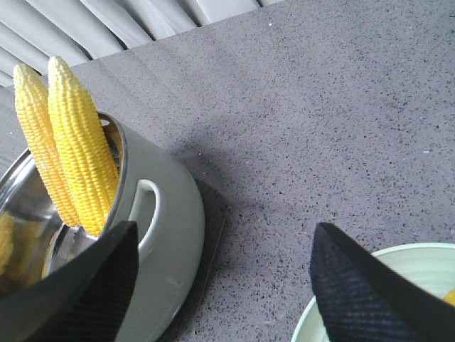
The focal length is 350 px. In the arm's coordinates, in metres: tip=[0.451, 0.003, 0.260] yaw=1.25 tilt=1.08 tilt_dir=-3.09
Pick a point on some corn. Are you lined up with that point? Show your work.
Corn: at (30, 90)
Where the gripper would land if lowered vertically: (372, 330)
Error right in the image ~ -0.230 m
Error up in the image ~ 0.204 m
Image right, in the arm's axes = (cos(yaw), sin(yaw)) = (cos(1.25), sin(1.25)) = (0.315, 0.949)
Image up, in the arm's axes = (-sin(yaw), cos(yaw)) = (-0.949, 0.315)
Move = error right * image right + error up * image up = -0.230 * (0.315, 0.949) + 0.204 * (-0.949, 0.315) = (-0.266, -0.154) m
New position = tip + move = (0.451, 0.003) + (-0.266, -0.154) = (0.185, -0.151) m
Distance to move = sqrt((-0.266)**2 + (-0.154)**2) = 0.307 m
Lined up (within 0.02 m)? 0.307 >= 0.02, so no
